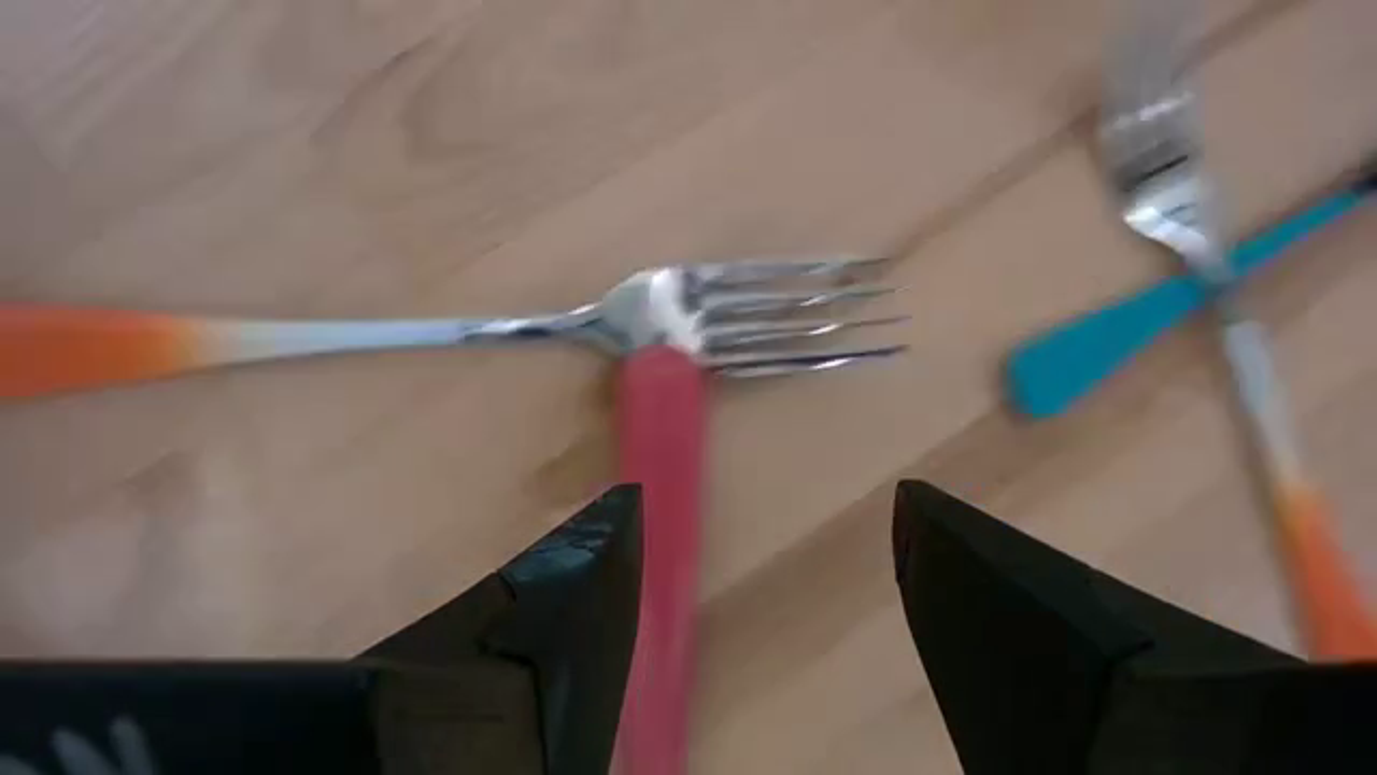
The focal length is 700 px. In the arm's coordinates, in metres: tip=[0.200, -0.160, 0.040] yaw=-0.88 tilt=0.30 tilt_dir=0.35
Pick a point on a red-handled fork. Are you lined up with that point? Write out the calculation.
Red-handled fork: at (657, 463)
Where the gripper would land: (711, 457)
Error right in the image ≈ -0.013 m
Error up in the image ≈ 0.000 m
Image right, in the arm's axes = (cos(yaw), sin(yaw)) = (cos(-0.88), sin(-0.88)) = (0.637, -0.771)
Image up, in the arm's axes = (-sin(yaw), cos(yaw)) = (0.771, 0.637)
Move = error right × image right + error up × image up = -0.013 × (0.637, -0.771) + 0.000 × (0.771, 0.637) = (-0.008, 0.010) m
Goal = tip + move = (0.200, -0.160) + (-0.008, 0.010) = (0.192, -0.150) m
Length of the move = √((-0.008)² + 0.010²) = 0.013 m
Lined up (within 0.02 m)? 0.013 < 0.02, so yes
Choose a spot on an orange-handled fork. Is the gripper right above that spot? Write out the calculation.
Orange-handled fork: at (323, 341)
Where the gripper would land: (711, 457)
Error right in the image ≈ -0.088 m
Error up in the image ≈ 0.029 m
Image right, in the arm's axes = (cos(yaw), sin(yaw)) = (cos(-0.88), sin(-0.88)) = (0.637, -0.771)
Image up, in the arm's axes = (-sin(yaw), cos(yaw)) = (0.771, 0.637)
Move = error right × image right + error up × image up = -0.088 × (0.637, -0.771) + 0.029 × (0.771, 0.637) = (-0.034, 0.086) m
Goal = tip + move = (0.200, -0.160) + (-0.034, 0.086) = (0.166, -0.074) m
Length of the move = √((-0.034)² + 0.086²) = 0.092 m
Lined up (within 0.02 m)? 0.092 ≥ 0.02, so no
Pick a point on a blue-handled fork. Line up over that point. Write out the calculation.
Blue-handled fork: at (1139, 323)
Where the gripper would land: (711, 457)
Error right in the image ≈ 0.110 m
Error up in the image ≈ 0.032 m
Image right, in the arm's axes = (cos(yaw), sin(yaw)) = (cos(-0.88), sin(-0.88)) = (0.637, -0.771)
Image up, in the arm's axes = (-sin(yaw), cos(yaw)) = (0.771, 0.637)
Move = error right × image right + error up × image up = 0.110 × (0.637, -0.771) + 0.032 × (0.771, 0.637) = (0.095, -0.064) m
Goal = tip + move = (0.200, -0.160) + (0.095, -0.064) = (0.295, -0.224) m
Length of the move = √(0.095² + (-0.064)²) = 0.115 m
Already lined up (within 0.02 m)? 0.115 ≥ 0.02, so no
